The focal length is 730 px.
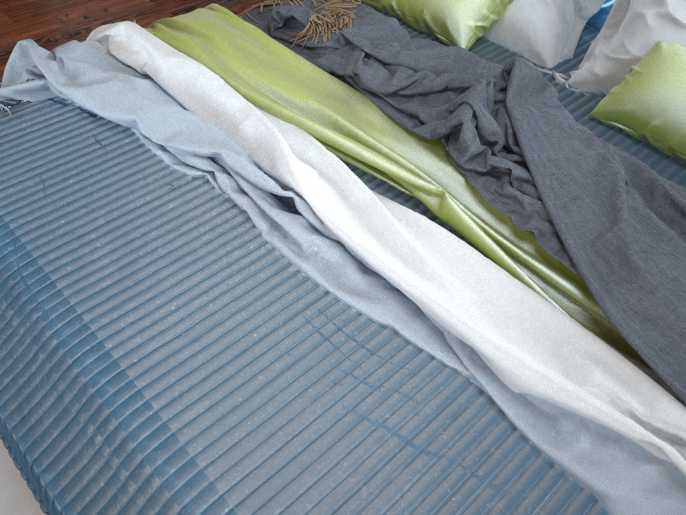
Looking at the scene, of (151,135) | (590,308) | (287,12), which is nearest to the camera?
(590,308)

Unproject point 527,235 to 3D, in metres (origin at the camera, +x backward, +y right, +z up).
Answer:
(-1.56, 0.39, 0.05)

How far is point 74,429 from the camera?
1.31 m

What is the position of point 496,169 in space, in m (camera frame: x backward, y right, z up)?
(-1.63, 0.34, 0.20)

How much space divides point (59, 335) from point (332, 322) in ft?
1.67

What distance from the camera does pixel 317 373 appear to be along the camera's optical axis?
137 cm

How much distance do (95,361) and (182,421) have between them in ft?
0.69

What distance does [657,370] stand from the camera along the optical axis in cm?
130

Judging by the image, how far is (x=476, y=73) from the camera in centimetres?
187

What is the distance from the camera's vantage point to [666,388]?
134 centimetres

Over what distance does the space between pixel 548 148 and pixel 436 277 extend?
0.43 meters

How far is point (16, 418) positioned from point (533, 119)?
48.7 inches

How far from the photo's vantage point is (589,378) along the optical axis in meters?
1.32

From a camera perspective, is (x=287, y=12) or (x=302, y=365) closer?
(x=302, y=365)

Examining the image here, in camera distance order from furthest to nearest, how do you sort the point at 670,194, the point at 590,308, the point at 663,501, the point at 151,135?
the point at 151,135, the point at 670,194, the point at 590,308, the point at 663,501

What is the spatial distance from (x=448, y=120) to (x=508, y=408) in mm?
645

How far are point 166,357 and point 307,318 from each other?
27 cm

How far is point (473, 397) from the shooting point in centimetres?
136

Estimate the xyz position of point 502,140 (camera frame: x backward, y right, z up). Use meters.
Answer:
(-1.65, 0.36, 0.27)

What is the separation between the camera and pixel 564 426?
129cm

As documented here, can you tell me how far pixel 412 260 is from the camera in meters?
1.52

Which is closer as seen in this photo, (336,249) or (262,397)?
(262,397)
